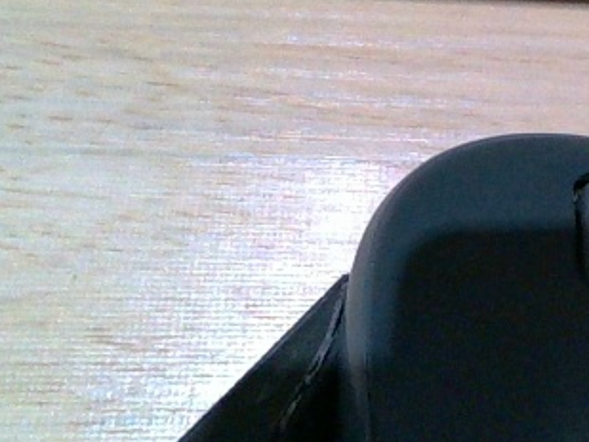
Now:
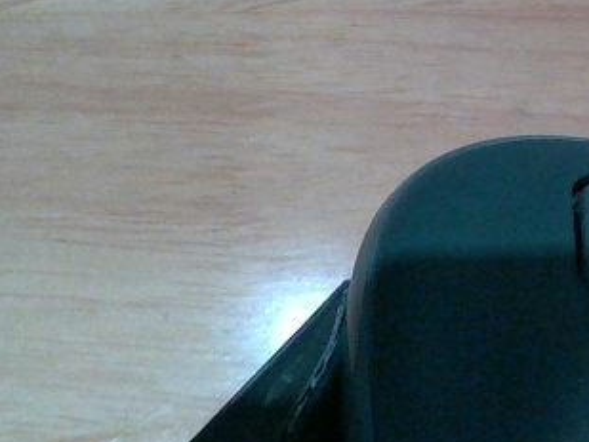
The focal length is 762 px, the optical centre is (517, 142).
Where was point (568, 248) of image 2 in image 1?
moved
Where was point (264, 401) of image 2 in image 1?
on the gripper
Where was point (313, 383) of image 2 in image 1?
on the gripper
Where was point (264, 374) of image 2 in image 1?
on the gripper
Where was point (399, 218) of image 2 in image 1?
on the gripper
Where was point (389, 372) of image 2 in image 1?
on the gripper
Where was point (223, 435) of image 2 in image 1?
on the gripper
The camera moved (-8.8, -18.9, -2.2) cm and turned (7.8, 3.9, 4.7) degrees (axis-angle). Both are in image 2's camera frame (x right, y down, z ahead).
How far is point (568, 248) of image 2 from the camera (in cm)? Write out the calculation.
Match in image 1: it moved, so can't triangulate
Depth by eye ≈ 8.5 cm
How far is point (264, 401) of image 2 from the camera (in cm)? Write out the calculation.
Match in image 1: it moves with the camera, so can't triangulate
Depth by eye ≈ 7.6 cm
